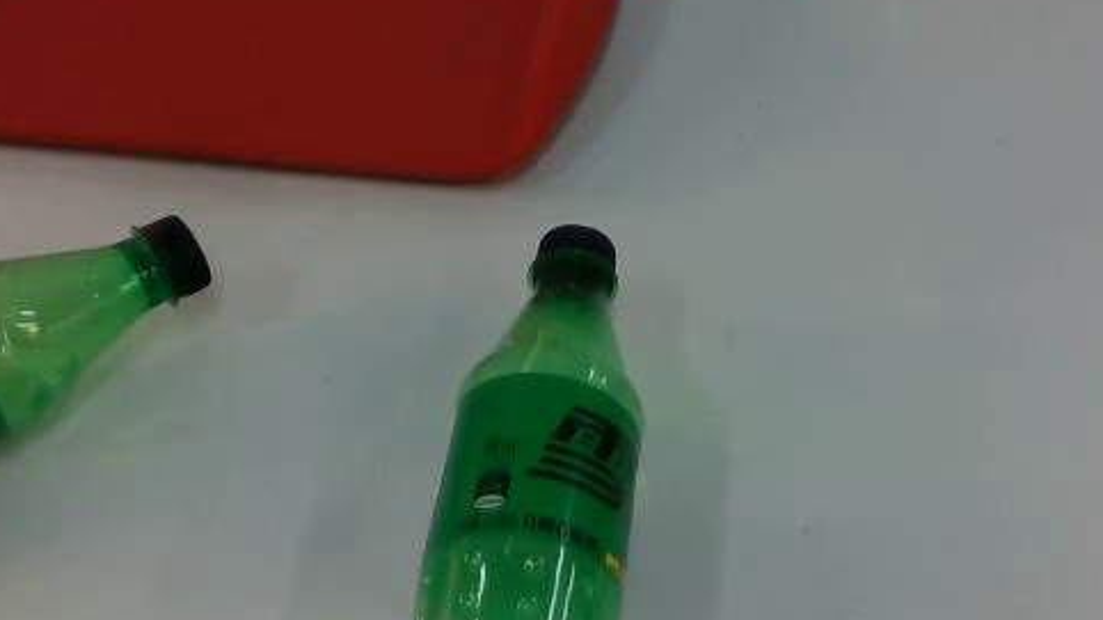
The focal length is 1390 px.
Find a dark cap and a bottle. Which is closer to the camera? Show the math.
Dark cap: at (170, 241), depth ≈ 49.3 cm
Bottle: at (532, 527), depth ≈ 39.2 cm
Depths: 39.2 < 49.3
Closer: bottle
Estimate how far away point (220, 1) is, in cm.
64.9
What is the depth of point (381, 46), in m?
0.624
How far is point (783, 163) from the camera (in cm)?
57.8
